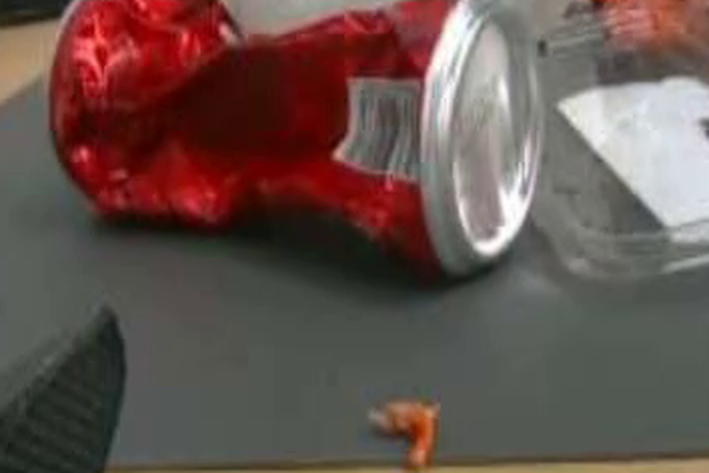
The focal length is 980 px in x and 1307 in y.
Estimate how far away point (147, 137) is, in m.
0.272
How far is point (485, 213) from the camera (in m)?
0.241
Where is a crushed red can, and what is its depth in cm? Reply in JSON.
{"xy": [391, 117], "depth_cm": 23.9}
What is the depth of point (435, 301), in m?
0.234
